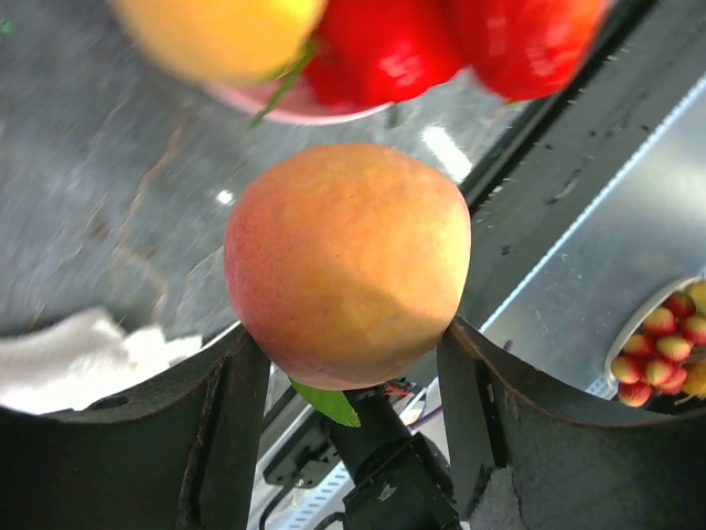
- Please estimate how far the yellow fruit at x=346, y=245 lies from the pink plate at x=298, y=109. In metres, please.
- 0.142 m
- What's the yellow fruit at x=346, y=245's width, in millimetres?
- 65 mm
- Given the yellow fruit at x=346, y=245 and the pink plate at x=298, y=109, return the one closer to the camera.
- The yellow fruit
